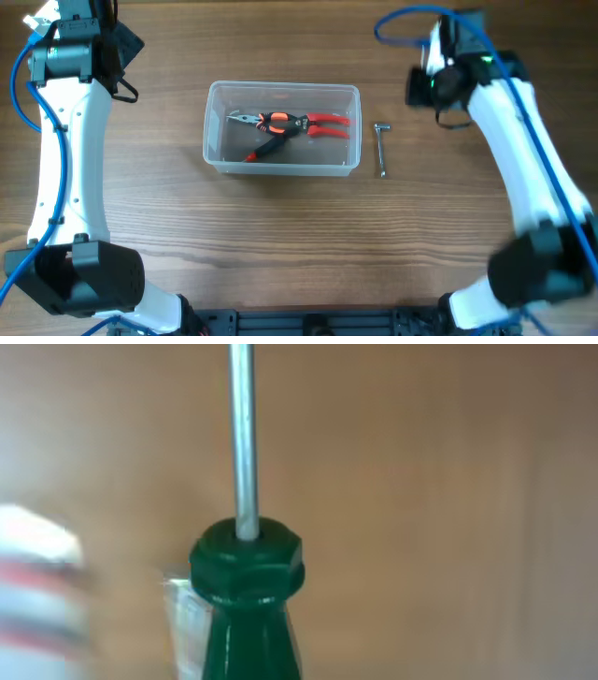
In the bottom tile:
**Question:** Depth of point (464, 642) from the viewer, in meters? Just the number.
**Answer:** 0.255

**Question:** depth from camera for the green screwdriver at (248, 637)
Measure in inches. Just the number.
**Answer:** 3.1

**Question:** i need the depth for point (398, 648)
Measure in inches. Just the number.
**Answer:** 10.1

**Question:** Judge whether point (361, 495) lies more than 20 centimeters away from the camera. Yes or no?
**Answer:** yes

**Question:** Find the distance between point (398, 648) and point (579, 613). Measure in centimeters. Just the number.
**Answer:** 8.9

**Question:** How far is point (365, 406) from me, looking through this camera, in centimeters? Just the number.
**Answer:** 26.2

